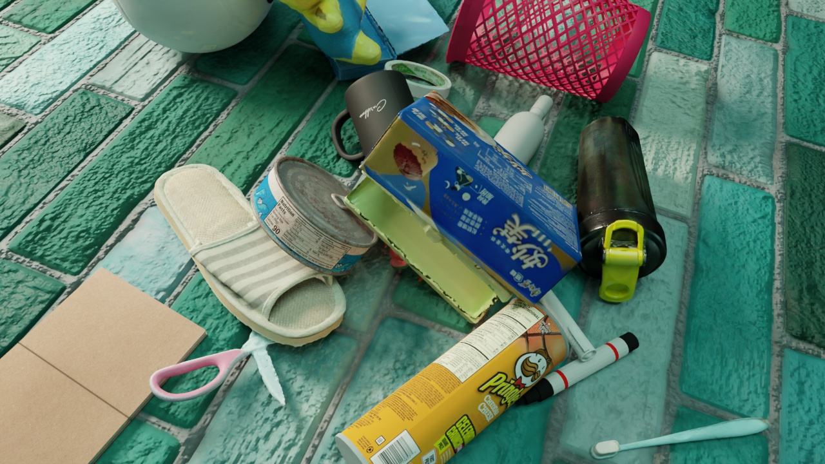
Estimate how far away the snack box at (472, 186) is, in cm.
58.4
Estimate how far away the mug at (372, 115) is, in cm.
71.7
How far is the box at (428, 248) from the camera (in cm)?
59.8
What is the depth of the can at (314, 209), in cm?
60.8
